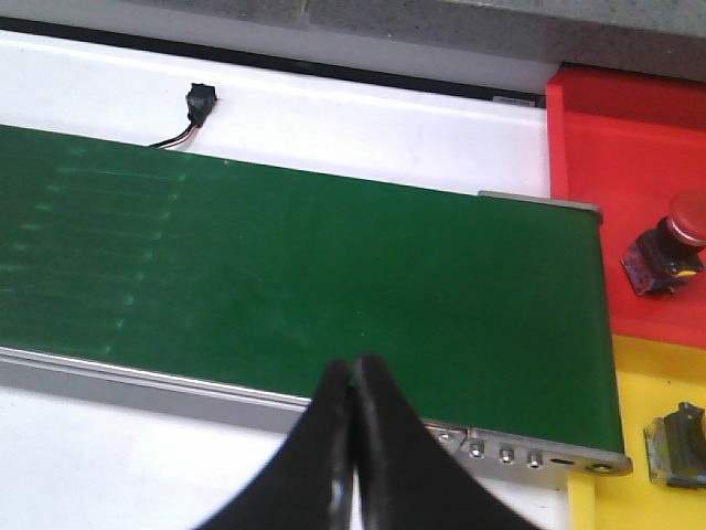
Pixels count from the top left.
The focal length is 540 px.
Operator: How far ahead of the fingertips, along the approach axis, is the yellow tray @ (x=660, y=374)? Round it. Don't use digits.
Robot: twenty-one centimetres
Operator: How much space is there between your fingertips and the red button? Round it. Don't use digits.
Robot: thirty-one centimetres
Operator: Is the yellow tray left or right of the gripper, and by how much? Round it. Don't use digits.
Robot: twenty centimetres to the right
